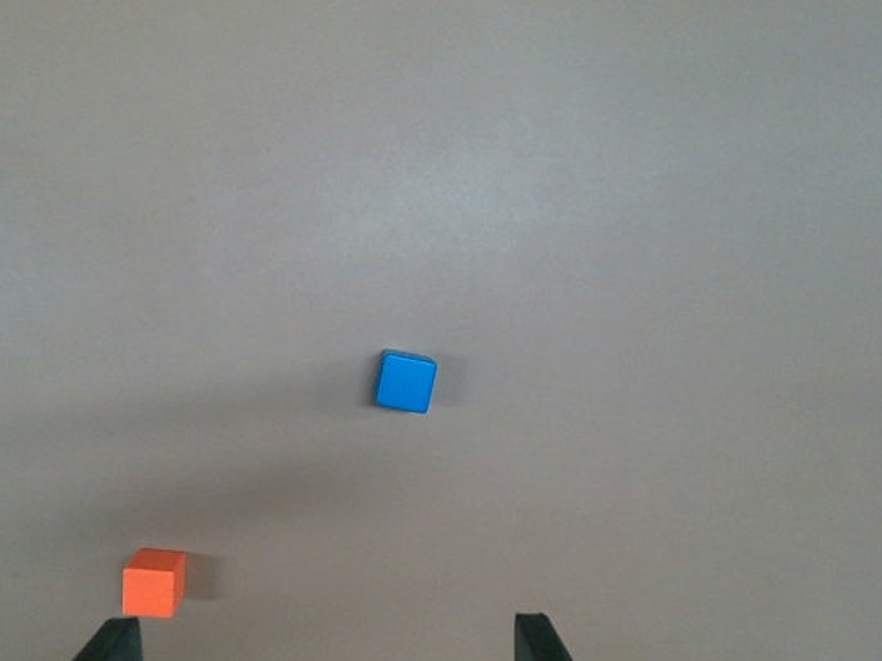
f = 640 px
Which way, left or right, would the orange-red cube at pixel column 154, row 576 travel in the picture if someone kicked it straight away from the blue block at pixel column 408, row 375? left
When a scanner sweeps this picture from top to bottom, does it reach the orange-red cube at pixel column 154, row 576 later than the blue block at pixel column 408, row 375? yes
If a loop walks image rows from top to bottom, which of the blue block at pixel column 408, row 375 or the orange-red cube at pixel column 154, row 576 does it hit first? the blue block
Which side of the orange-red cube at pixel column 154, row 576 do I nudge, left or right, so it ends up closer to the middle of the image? left
